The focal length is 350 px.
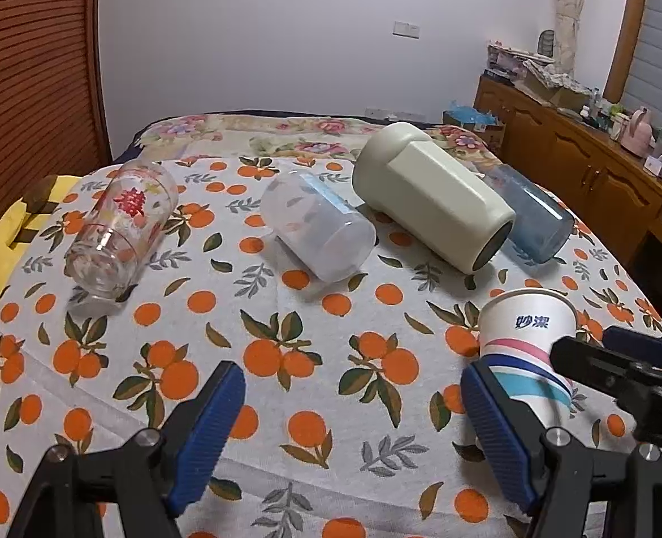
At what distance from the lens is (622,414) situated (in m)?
0.181

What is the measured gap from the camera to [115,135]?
73.84 inches

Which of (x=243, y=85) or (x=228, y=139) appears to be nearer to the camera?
(x=228, y=139)

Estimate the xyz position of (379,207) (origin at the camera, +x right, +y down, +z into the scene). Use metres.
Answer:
(0.044, -0.056, 0.310)

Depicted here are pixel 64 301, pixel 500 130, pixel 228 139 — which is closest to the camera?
pixel 64 301

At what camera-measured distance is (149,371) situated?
184 millimetres

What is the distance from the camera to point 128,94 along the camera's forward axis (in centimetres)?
171.4

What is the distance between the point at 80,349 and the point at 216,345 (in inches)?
3.90

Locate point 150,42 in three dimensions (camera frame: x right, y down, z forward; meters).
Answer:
(-1.090, -1.328, 1.527)

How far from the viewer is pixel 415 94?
203.2 cm

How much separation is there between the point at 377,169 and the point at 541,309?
0.178 metres

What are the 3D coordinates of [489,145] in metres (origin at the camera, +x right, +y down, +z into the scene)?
(0.921, -0.735, 1.799)

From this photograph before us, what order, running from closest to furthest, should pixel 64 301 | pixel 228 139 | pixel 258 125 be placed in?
pixel 64 301, pixel 228 139, pixel 258 125

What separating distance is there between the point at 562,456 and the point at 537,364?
0.333 ft

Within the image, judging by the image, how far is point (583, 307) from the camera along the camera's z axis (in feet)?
0.882

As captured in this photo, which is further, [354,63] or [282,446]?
[354,63]

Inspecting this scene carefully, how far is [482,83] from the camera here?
6.399ft

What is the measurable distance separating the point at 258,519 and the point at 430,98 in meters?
2.408

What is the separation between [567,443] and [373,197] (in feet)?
0.865

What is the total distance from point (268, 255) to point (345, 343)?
9.9cm

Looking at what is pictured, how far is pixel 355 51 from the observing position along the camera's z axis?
1801 mm

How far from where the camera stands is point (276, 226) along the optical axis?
258 mm

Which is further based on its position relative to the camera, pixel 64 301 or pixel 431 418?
pixel 64 301
